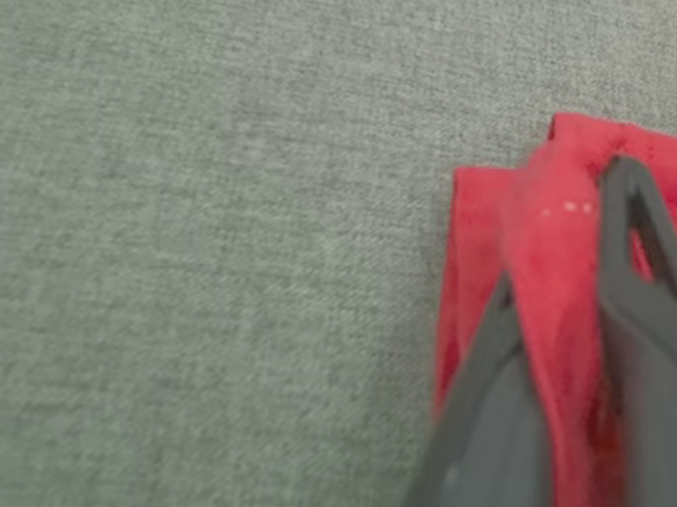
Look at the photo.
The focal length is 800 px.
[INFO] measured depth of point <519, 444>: 6.7 centimetres
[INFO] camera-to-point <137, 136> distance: 14.8 centimetres
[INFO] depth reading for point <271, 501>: 12.1 centimetres
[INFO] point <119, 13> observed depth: 16.2 centimetres
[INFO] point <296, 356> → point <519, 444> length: 6.6 centimetres
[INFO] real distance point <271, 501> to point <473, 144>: 7.2 centimetres
